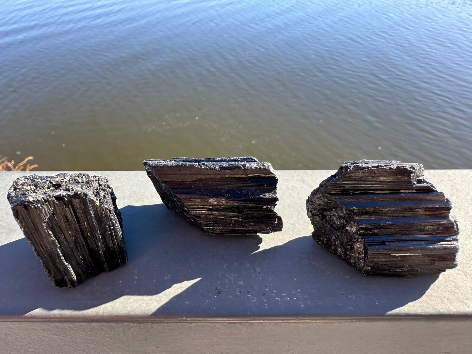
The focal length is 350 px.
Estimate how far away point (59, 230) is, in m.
0.170
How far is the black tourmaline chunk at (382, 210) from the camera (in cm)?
17.7
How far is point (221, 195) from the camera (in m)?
0.191
